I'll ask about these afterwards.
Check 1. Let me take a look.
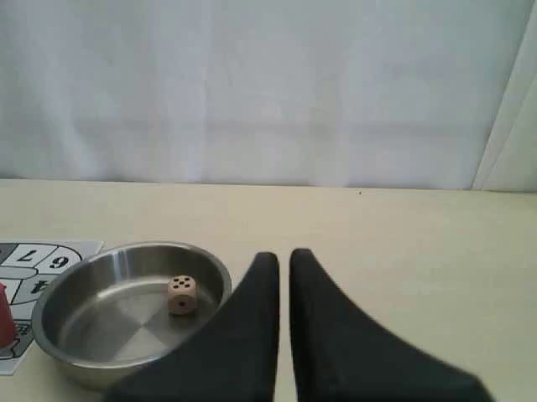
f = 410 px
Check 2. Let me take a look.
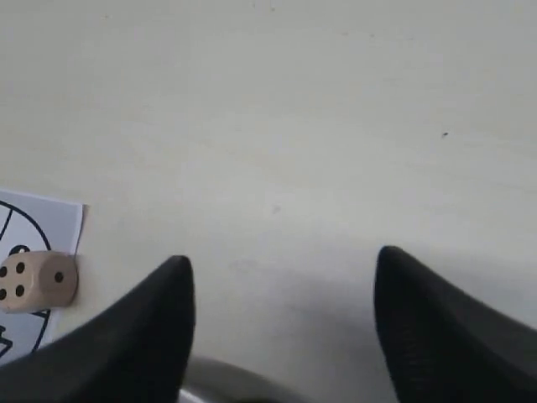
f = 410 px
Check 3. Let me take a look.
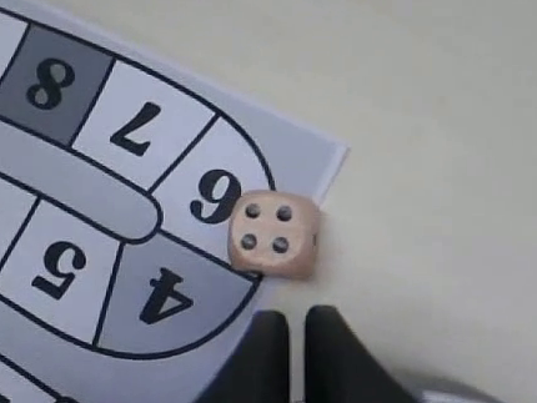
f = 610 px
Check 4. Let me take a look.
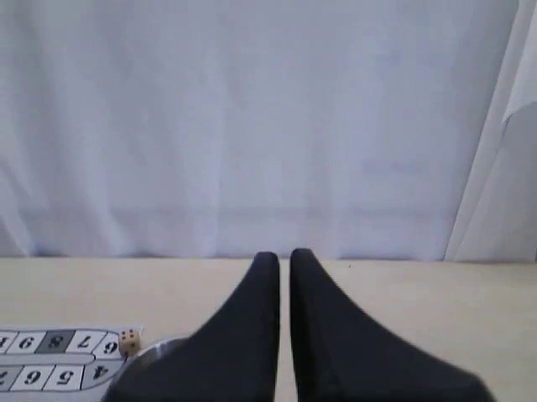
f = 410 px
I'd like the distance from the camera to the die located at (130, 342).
63.2 centimetres or so.
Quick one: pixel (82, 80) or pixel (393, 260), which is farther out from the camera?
I'd go with pixel (393, 260).
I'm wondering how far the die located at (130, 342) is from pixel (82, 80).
They're about 44.9 centimetres apart.
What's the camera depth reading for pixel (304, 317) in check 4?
Approximately 8.4 centimetres.
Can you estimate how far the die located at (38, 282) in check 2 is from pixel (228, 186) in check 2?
approx 10.3 centimetres
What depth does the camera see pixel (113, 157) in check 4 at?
Depth: 79.4 centimetres.
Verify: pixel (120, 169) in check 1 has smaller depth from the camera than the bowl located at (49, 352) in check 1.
Nope.
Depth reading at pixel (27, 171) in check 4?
About 81.2 centimetres.
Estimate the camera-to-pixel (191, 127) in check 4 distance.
Depth: 76.1 centimetres.
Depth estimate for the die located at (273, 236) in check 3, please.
About 21.4 centimetres from the camera.
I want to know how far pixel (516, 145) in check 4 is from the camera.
The camera is 75.3 centimetres from pixel (516, 145) in check 4.
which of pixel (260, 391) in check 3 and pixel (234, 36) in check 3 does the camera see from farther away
The more distant is pixel (234, 36) in check 3.
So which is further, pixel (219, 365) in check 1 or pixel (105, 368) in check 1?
It's pixel (105, 368) in check 1.
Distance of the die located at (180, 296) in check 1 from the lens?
That's 41.9 centimetres.
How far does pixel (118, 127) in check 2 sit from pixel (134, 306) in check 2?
Around 17.8 centimetres, point to point.
